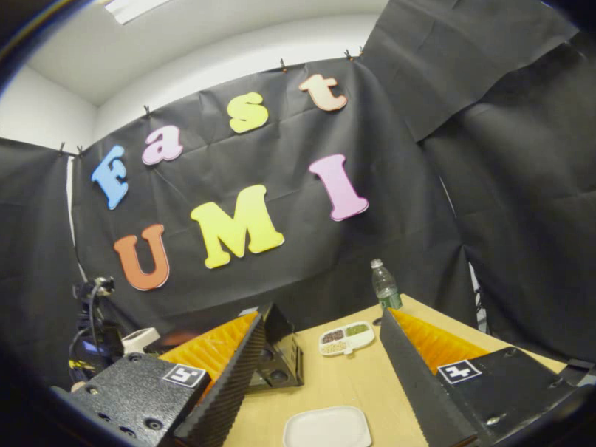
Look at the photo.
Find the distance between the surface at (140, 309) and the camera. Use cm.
Around 88.3 cm.
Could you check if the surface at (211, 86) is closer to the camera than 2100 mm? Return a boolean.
True
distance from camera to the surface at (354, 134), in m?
Around 0.997 m.
